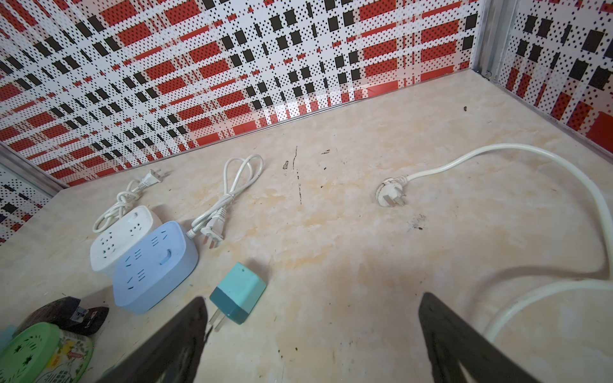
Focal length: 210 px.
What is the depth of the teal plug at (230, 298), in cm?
22.0
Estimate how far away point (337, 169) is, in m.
0.340
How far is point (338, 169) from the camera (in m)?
0.339
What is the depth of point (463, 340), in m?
0.070
